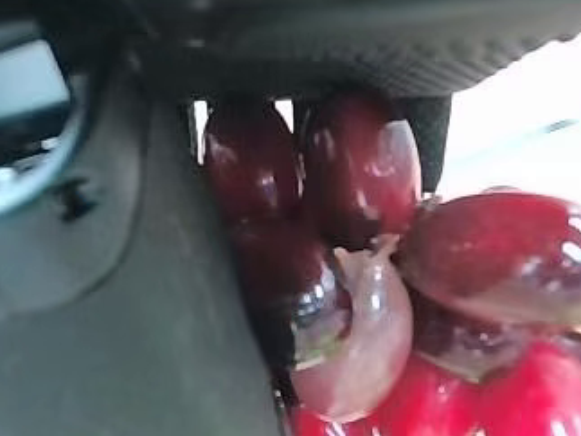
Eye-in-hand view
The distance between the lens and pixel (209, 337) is 64 mm.
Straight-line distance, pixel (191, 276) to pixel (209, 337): 8 mm.
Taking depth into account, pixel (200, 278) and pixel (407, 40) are 34 mm apart.
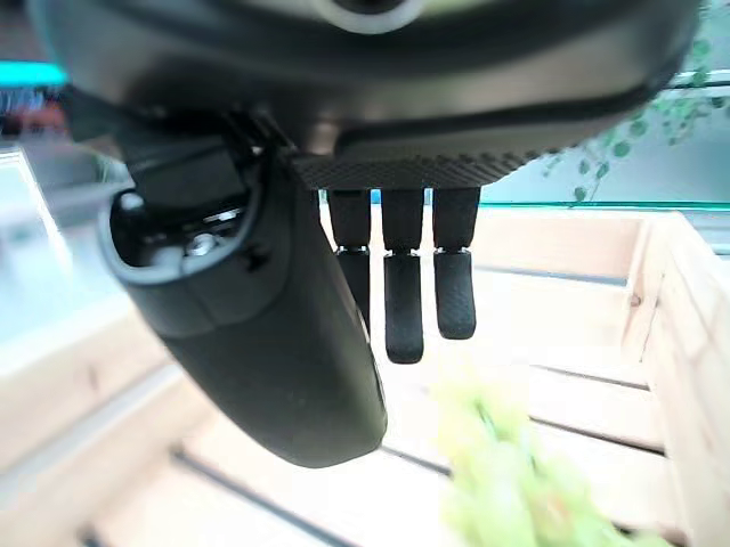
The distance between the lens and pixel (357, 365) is 82 mm.
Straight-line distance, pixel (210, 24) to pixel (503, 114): 40 mm.
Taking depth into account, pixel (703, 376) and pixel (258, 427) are 262 mm apart.
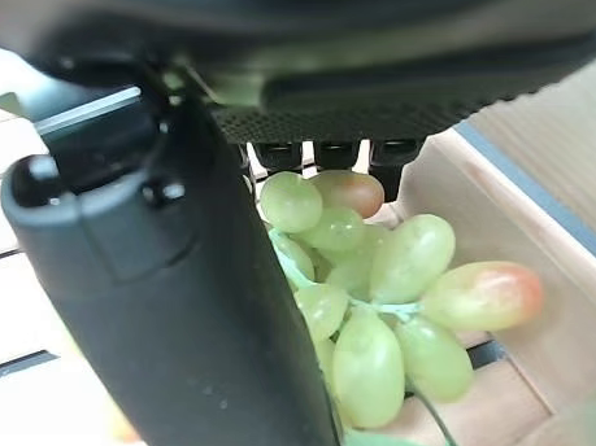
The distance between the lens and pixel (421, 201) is 180 mm.
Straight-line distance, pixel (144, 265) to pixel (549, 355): 139 mm.
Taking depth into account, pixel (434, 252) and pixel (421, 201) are 55 mm apart.
